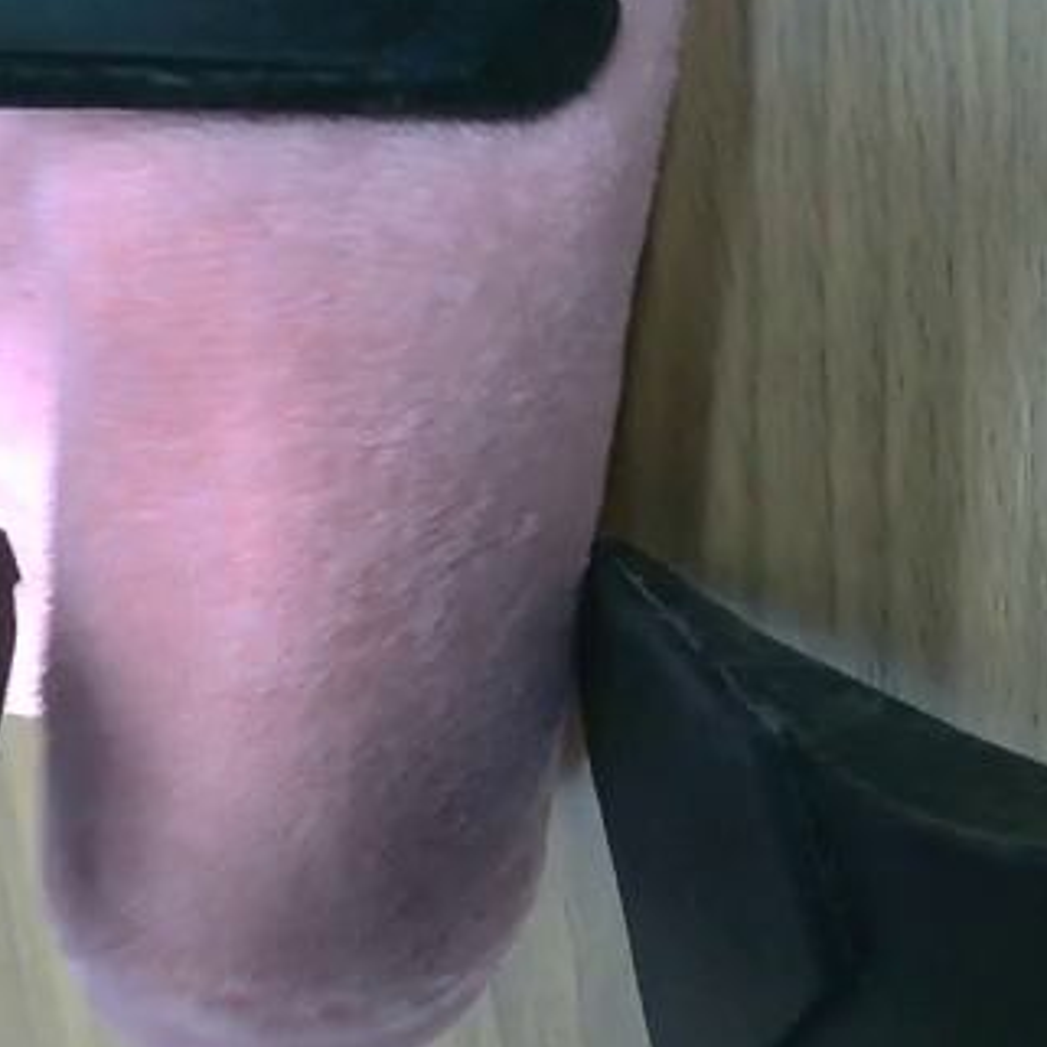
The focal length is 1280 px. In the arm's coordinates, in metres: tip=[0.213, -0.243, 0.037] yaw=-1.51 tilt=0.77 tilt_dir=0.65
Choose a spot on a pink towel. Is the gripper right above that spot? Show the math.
Pink towel: at (269, 383)
Spot straight below the gripper: (288, 558)
Gap right in the picture ~ 0.013 m
Gap up in the picture ~ 0.027 m
Picture right, in the arm's axes = (cos(yaw), sin(yaw)) = (cos(-1.51), sin(-1.51)) = (0.061, -0.998)
Picture up, in the arm's axes = (-sin(yaw), cos(yaw)) = (0.998, 0.061)
Move = gap right * picture right + gap up * picture up = 0.013 * (0.061, -0.998) + 0.027 * (0.998, 0.061) = (0.028, -0.011) m
Target = tip + move = (0.213, -0.243) + (0.028, -0.011) = (0.241, -0.254) m
Distance to move = sqrt(0.028**2 + (-0.011)**2) = 0.030 m
Lined up (within 0.02 m)? 0.030 >= 0.02, so no
